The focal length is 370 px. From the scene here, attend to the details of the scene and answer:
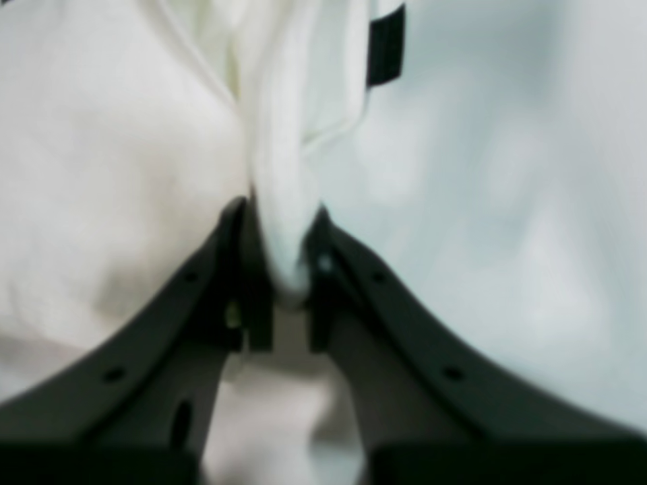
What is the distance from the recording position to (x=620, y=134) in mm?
135

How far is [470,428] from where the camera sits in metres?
0.05

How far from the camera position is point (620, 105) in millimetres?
135

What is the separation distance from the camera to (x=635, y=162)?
5.28 inches

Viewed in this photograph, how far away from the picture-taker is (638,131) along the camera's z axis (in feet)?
0.44

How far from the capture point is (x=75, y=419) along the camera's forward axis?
0.05m
